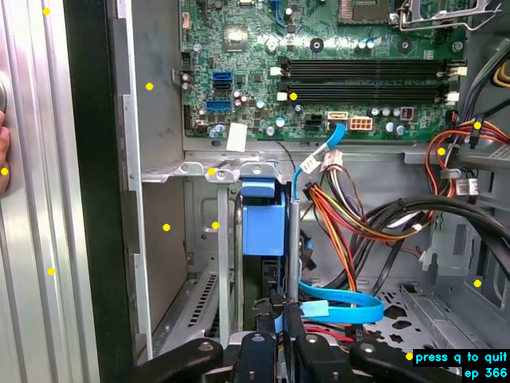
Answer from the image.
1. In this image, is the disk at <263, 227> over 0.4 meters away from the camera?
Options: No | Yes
No
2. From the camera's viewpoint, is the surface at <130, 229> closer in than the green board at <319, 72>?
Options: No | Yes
Yes
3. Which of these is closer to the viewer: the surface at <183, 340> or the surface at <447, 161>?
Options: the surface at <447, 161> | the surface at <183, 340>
the surface at <183, 340>
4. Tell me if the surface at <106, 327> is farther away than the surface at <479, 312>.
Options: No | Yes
No
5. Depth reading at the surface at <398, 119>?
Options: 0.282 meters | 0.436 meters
0.282 meters
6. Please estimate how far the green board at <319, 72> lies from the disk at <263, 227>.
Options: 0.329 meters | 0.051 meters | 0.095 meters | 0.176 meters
0.176 meters
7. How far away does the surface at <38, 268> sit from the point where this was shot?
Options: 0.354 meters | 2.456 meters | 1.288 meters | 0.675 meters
0.354 meters
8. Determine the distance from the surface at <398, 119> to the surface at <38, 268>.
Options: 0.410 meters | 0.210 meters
0.410 meters
